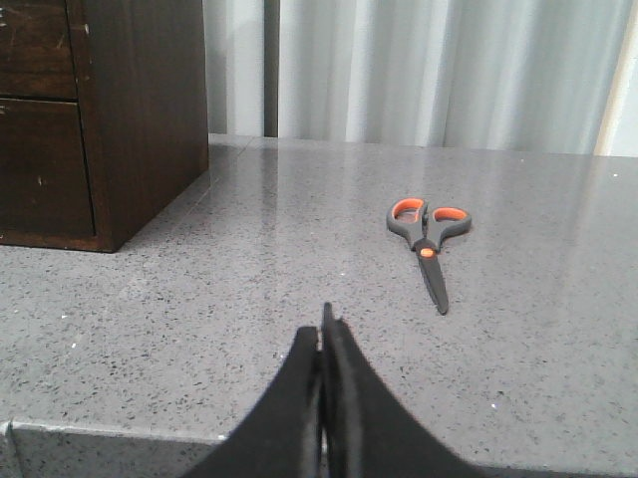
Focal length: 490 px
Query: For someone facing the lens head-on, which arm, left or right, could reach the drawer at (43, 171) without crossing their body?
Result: right
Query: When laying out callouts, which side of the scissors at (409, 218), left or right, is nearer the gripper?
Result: left
